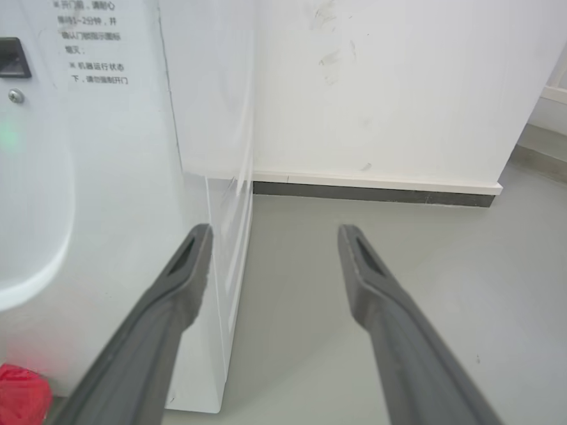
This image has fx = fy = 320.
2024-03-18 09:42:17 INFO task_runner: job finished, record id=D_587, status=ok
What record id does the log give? The id is D_587
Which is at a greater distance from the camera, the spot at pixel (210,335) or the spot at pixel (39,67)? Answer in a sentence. It would be the spot at pixel (210,335).
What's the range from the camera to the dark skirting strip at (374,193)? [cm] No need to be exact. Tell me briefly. Close to 92 centimetres.
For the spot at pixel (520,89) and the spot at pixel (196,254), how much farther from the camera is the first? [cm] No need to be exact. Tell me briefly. Roughly 66 centimetres.
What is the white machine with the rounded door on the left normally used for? It looks like a front-loading washing machine, which is normally used for washing clothes.
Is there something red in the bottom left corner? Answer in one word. Yes
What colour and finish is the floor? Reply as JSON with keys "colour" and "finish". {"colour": "grey", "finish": "smooth"}
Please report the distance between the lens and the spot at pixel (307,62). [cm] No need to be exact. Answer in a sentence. The depth is 73 centimetres.
